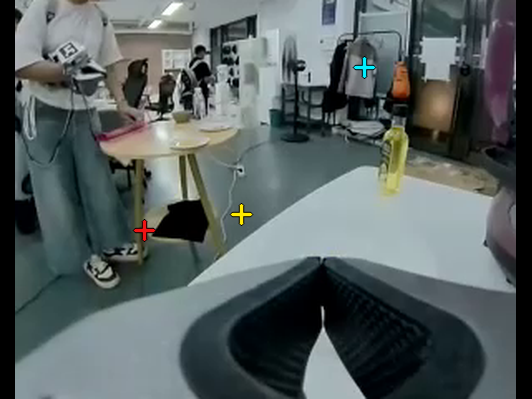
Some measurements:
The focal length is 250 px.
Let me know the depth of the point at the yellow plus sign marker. Seen from the camera, the point at the yellow plus sign marker lies at a depth of 6.1 ft.
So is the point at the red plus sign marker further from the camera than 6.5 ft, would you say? No.
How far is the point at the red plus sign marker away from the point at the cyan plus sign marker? The estimated distance from the point at the cyan plus sign marker to the point at the red plus sign marker is 10.3 ft.
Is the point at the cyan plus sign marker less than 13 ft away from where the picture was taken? Yes.
